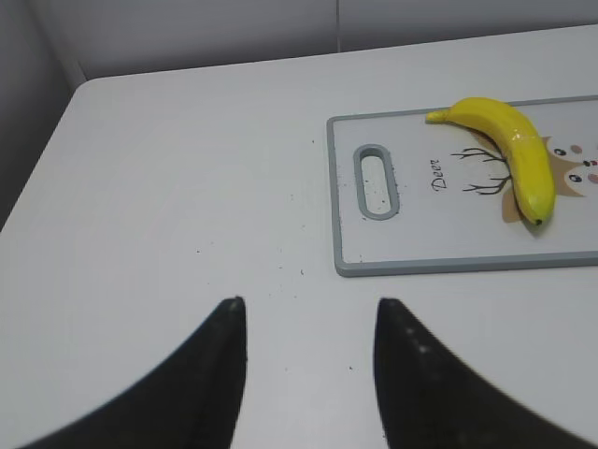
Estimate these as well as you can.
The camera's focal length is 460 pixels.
1. Determine the additional camera distance of the surface at (52, 297) over the surface at (568, 349). Answer in inches. Return JSON.
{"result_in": 3.0}
2. Is the surface at (440, 78) nearer to the camera than the surface at (549, 414), or the other way round? Return JSON.
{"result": "surface at (549, 414)"}
3. How far into the scene is the surface at (421, 413), counting from the camera? Answer in inches. Return JSON.
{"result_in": 3.1}
4. How long would a straight line from the surface at (52, 297) to the surface at (440, 78) be? Answer in inches. Return JSON.
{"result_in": 20.0}
5. Under 40 inches from the camera, the surface at (3, 93)? Return JSON.
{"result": true}
6. Depth reading at the surface at (481, 241)? Answer in inches. Return JSON.
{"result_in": 16.2}
